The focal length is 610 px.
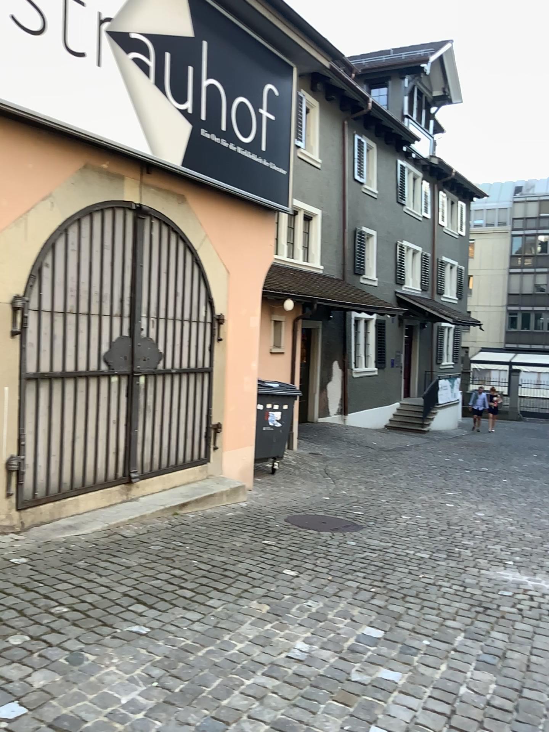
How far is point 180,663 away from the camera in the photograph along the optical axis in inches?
107

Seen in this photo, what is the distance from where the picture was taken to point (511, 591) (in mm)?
4023

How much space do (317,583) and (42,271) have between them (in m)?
3.02

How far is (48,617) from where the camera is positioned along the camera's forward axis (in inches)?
119

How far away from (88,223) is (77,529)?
95.5 inches

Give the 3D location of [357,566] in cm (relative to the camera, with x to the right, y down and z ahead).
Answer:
(60, 149, 435)

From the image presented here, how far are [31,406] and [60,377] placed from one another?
1.05ft

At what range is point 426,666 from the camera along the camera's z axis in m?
2.91

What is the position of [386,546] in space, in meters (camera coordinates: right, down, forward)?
(0.90, 1.51, 4.89)

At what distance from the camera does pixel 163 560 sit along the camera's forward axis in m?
4.06

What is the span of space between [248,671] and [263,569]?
1411 millimetres

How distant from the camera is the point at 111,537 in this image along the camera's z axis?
176 inches

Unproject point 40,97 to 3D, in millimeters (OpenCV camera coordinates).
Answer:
(-1630, -1821, 4250)

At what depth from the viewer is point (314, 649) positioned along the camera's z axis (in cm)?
297

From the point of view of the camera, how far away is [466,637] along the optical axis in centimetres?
328

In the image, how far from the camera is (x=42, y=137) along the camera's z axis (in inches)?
179
